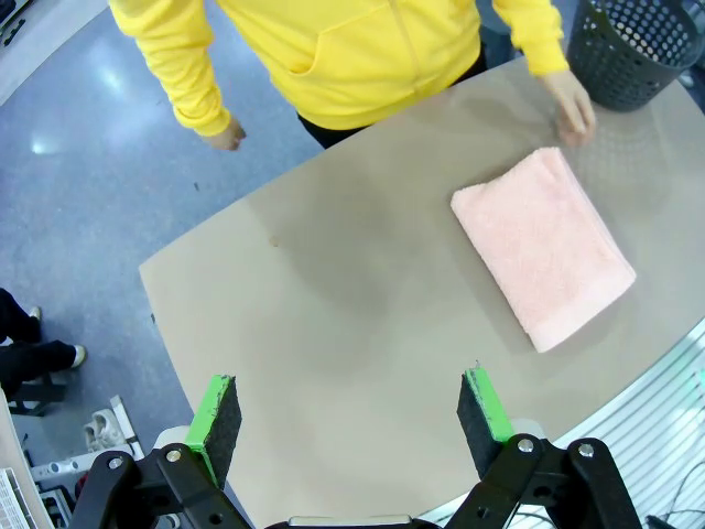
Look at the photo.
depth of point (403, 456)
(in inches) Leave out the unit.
22.0
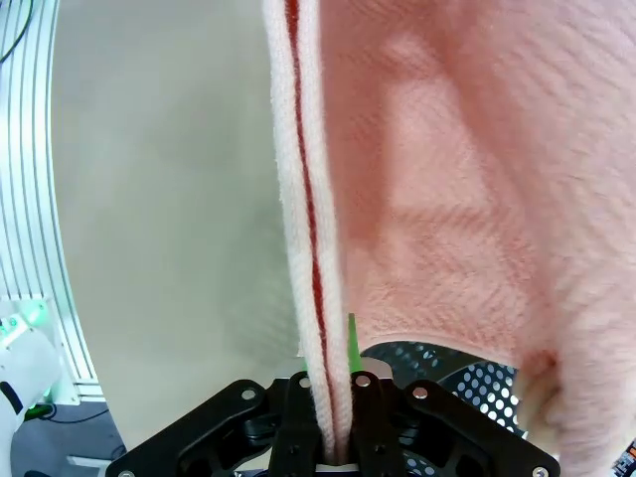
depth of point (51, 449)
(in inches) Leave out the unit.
55.9
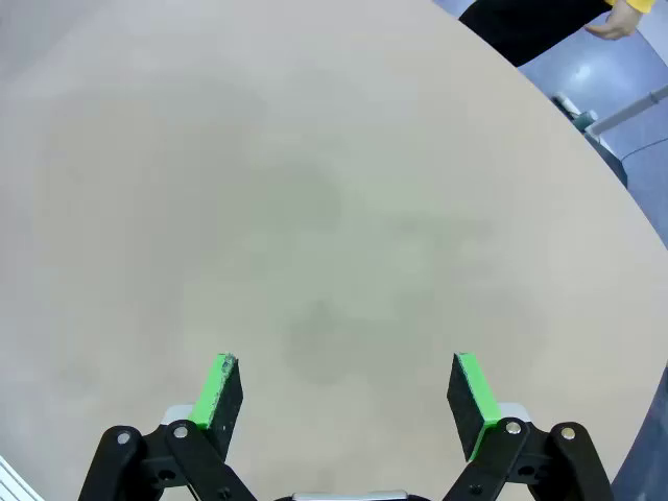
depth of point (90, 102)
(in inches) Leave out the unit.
9.7
